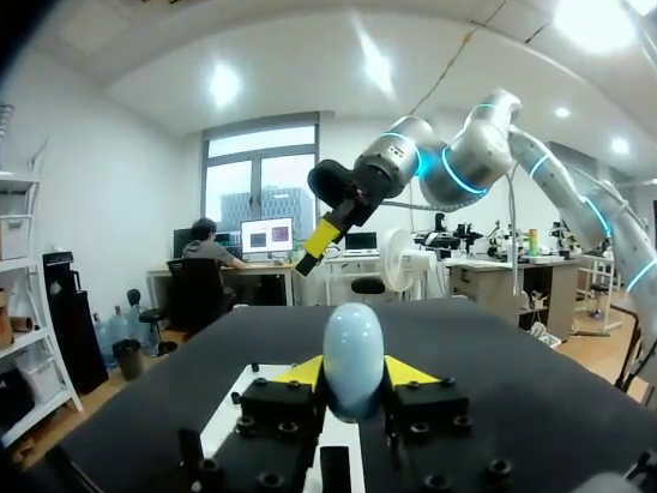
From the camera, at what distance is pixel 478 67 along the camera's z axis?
1.56 m

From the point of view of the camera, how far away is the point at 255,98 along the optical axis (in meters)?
2.32

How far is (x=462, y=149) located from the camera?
1.075 ft

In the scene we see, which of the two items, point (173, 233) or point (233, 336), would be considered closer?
point (233, 336)

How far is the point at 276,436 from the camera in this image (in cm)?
5.9

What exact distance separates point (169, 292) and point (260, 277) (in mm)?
1210

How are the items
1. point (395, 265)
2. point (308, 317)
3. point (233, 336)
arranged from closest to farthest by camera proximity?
point (233, 336) < point (308, 317) < point (395, 265)

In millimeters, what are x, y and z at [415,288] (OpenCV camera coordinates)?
(435, 209, 1202)

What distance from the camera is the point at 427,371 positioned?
294 millimetres

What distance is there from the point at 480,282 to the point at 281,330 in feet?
3.96

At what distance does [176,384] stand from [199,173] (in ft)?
11.18

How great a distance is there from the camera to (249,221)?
253.0 cm

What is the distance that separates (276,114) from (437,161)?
290.2 cm

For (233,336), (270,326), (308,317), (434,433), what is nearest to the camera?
(434,433)

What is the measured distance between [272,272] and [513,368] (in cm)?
193.6

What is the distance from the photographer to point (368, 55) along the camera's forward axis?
169.8 cm

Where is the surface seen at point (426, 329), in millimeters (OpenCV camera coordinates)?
(192, 163, 453)

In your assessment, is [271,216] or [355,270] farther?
[271,216]

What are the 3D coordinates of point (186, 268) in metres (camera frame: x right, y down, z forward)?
(-1.043, 0.140, 1.633)

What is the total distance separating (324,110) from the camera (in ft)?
8.99

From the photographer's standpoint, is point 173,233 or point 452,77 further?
point 173,233

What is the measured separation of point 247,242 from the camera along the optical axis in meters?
2.52

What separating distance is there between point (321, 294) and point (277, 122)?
2.13m
